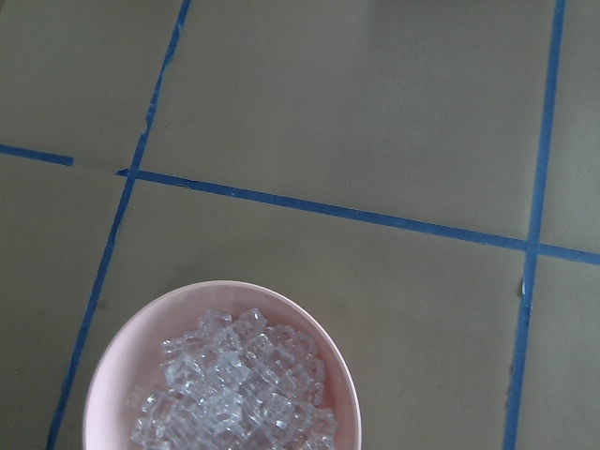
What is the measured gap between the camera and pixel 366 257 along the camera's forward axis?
41.5cm

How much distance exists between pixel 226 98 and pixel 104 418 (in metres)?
0.324

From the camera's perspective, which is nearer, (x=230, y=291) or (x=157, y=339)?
(x=230, y=291)

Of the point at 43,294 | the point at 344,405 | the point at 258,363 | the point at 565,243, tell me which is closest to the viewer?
the point at 344,405

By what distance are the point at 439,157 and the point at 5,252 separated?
46.4cm

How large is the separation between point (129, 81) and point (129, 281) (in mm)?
227

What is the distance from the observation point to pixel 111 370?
0.335m

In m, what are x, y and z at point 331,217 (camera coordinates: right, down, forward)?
(0.030, -0.006, 0.427)

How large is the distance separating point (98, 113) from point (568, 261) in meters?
0.504

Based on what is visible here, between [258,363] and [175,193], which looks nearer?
[258,363]

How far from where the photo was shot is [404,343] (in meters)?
0.394

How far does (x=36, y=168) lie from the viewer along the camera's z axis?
1.575 ft

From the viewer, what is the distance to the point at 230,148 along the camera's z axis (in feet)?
1.496

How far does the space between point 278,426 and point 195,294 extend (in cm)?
12.6

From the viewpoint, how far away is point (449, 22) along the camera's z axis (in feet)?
1.504

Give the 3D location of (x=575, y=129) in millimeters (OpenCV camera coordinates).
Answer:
(265, -91, 418)

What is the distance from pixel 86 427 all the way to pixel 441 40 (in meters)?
0.478

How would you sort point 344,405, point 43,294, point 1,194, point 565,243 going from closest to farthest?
point 344,405
point 565,243
point 43,294
point 1,194

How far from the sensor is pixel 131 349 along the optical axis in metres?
0.348

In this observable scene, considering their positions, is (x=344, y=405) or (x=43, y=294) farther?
(x=43, y=294)

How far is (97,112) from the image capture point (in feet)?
1.594

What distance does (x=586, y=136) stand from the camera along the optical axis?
16.34 inches

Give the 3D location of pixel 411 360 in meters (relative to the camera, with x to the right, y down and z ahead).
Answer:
(0.099, 0.123, 0.390)
